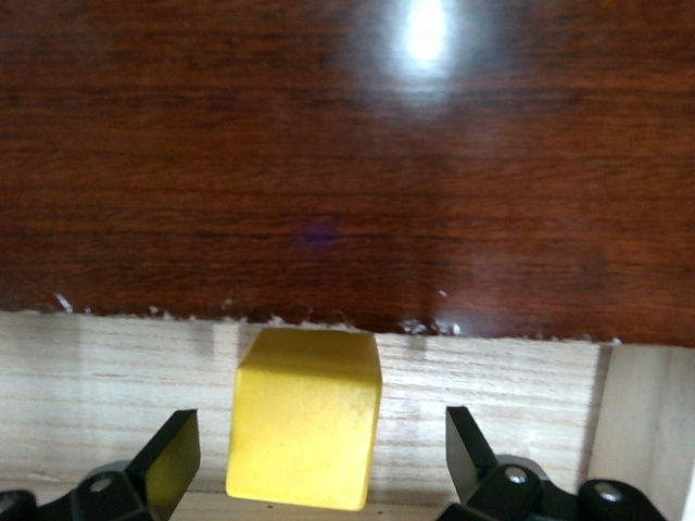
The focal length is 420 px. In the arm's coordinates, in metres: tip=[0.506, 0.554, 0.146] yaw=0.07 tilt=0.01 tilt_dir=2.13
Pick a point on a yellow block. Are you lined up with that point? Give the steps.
Yellow block: pixel (307, 388)
Going straight down, the gripper lands at: (322, 415)
Gap right in the image: about -0.003 m
Gap up in the image: about 0.021 m
Image right, in the arm's axes = (cos(yaw), sin(yaw)) = (cos(0.07), sin(0.07)) = (0.998, 0.070)
Image up, in the arm's axes = (-sin(yaw), cos(yaw)) = (-0.070, 0.998)
Move = gap right * image right + gap up * image up = -0.003 * (0.998, 0.070) + 0.021 * (-0.070, 0.998) = (-0.004, 0.021) m
Target = tip + move = (0.506, 0.554) + (-0.004, 0.021) = (0.502, 0.575) m
Distance to move = sqrt((-0.004)^2 + 0.021^2) = 0.021 m
Lined up (within 0.02 m)? 0.021 >= 0.02, so no
